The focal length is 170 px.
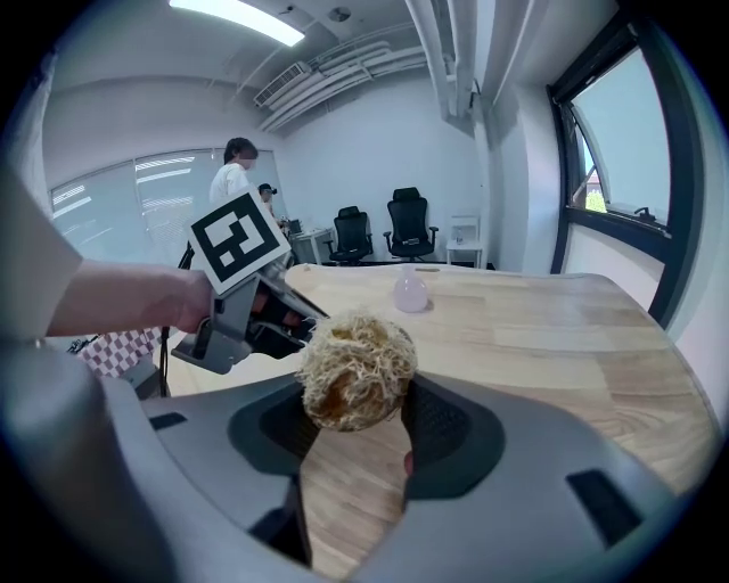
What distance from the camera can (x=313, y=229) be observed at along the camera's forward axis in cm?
276.2

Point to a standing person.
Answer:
(234,171)

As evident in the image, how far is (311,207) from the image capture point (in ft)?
9.058

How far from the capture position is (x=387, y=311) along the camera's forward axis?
1.253ft

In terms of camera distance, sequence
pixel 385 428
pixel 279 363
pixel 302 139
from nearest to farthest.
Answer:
1. pixel 385 428
2. pixel 279 363
3. pixel 302 139

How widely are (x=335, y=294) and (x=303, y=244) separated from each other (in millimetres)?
2651

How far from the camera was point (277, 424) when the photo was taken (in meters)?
0.050

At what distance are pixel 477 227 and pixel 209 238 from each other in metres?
2.443

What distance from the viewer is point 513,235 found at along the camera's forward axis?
1.225 metres

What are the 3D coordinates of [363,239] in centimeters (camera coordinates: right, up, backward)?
(-0.9, 69.7, -247.0)

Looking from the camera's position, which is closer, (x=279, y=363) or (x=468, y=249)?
(x=279, y=363)

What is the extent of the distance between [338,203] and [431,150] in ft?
5.040

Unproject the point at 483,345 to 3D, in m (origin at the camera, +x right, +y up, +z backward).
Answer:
(0.193, -0.095, -0.239)

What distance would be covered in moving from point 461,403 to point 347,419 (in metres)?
0.045

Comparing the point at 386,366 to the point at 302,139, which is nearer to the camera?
the point at 386,366

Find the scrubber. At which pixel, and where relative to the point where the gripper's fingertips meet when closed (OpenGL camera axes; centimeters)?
(355,368), offset (0.3, 2.0, 4.1)

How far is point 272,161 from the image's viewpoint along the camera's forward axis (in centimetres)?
248.5

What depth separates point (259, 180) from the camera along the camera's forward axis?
2347mm

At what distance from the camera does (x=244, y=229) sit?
0.107m
